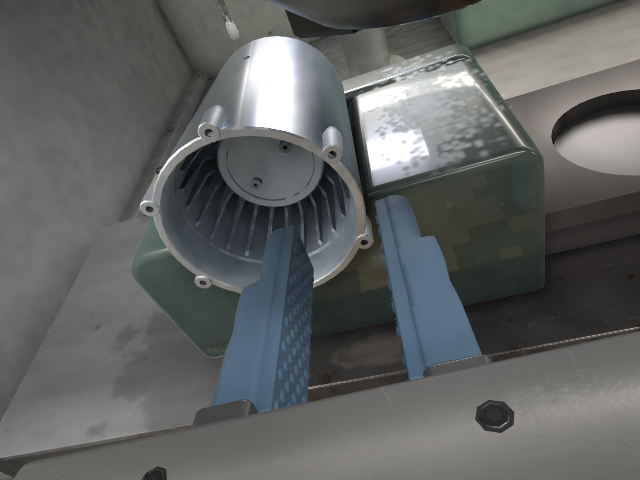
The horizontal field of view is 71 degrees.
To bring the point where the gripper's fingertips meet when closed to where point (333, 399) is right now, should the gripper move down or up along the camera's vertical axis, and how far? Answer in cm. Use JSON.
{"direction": "down", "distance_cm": 2.6}

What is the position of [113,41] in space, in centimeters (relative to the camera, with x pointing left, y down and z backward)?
(32.2, -31.0, -70.0)

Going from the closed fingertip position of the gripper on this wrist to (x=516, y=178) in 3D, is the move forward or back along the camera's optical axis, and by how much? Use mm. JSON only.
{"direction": "forward", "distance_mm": 36}

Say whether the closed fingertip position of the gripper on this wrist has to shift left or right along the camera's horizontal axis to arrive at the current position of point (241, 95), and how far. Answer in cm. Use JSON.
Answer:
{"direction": "left", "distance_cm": 3.9}

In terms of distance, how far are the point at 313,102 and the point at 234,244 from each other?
8.0 cm

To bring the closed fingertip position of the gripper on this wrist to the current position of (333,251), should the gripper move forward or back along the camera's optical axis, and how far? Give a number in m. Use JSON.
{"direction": "forward", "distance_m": 0.052}

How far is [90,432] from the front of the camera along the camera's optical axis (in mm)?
301

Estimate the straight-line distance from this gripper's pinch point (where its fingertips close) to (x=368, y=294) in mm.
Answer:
93

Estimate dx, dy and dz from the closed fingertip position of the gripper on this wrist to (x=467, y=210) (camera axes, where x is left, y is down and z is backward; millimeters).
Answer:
(-58, -12, -47)

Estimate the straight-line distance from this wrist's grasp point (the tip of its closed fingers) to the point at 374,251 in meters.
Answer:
0.067

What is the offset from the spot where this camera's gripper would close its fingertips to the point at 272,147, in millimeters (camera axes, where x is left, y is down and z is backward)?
(30, -43, -58)

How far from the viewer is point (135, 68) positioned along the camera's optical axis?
2.439ft

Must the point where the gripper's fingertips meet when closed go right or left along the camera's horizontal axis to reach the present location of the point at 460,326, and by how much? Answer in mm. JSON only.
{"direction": "right", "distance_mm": 20}

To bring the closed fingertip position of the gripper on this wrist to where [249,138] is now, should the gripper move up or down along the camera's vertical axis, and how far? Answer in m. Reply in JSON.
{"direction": "up", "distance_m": 0.046}

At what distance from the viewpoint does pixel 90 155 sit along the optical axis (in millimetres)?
581

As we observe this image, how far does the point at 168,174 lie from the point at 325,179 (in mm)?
94

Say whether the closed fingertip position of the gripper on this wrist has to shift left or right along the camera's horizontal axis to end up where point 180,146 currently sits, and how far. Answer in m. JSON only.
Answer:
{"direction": "left", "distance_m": 0.059}

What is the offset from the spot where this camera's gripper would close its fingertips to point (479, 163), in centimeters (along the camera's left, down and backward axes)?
(-5.9, -3.1, -3.3)

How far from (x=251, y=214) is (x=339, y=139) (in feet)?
0.313

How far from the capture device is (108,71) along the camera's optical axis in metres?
0.667
